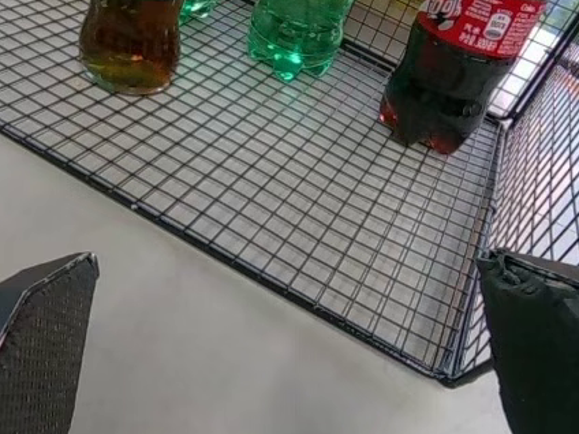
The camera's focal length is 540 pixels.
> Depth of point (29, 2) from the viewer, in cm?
32.8
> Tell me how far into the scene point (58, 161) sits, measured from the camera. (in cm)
23.1
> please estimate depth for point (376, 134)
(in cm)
34.0
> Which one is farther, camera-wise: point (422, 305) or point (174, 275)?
point (422, 305)
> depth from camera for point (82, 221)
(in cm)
20.9
